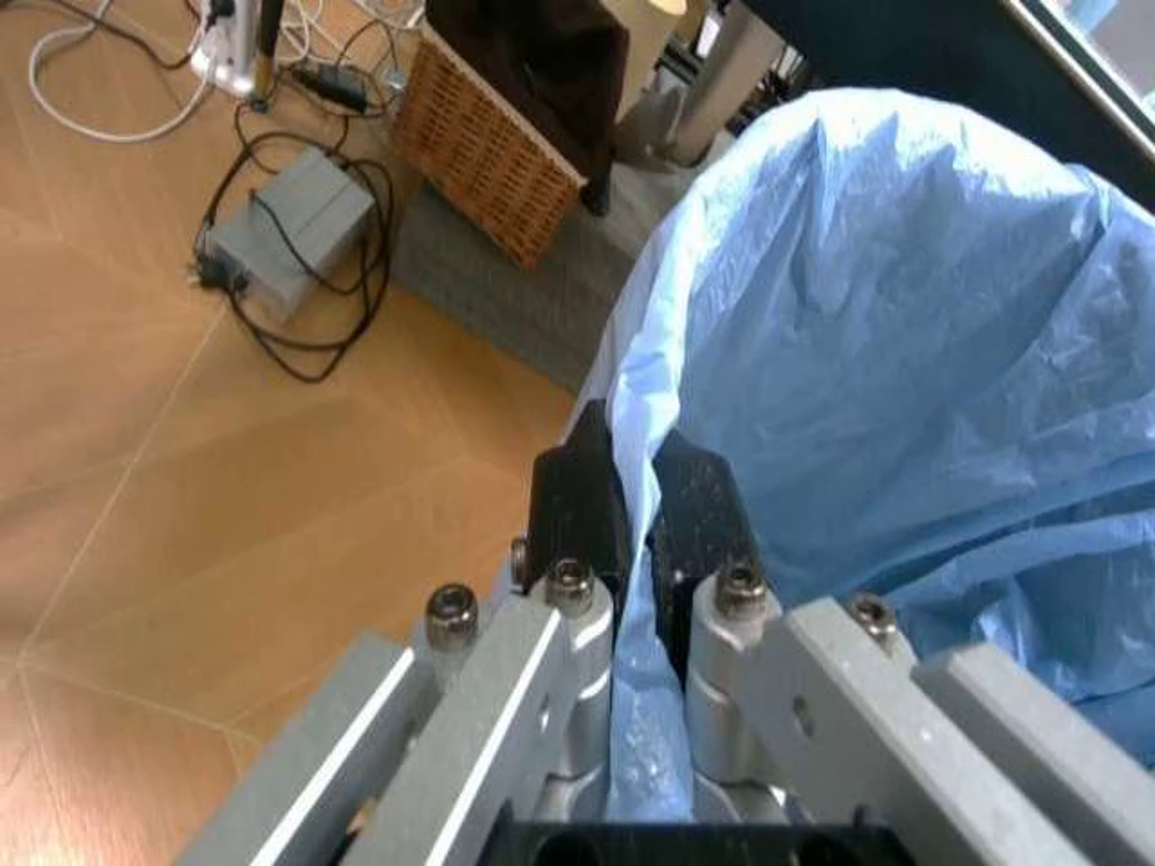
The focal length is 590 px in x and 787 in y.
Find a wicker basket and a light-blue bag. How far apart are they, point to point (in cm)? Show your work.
Wicker basket: pixel (462, 136), depth ~ 92.5 cm
Light-blue bag: pixel (892, 307), depth ~ 17.3 cm
Gap across the image ~ 42.5 cm
Depth gap = 92.5 - 17.3 = 75.2 cm
Total distance = sqrt(gap across the image**2 + depth gap**2) = sqrt(42.5**2 + 75.2**2) = 86.4 cm
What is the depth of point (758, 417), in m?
0.190
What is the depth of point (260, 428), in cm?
80.5
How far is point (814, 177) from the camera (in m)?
0.143
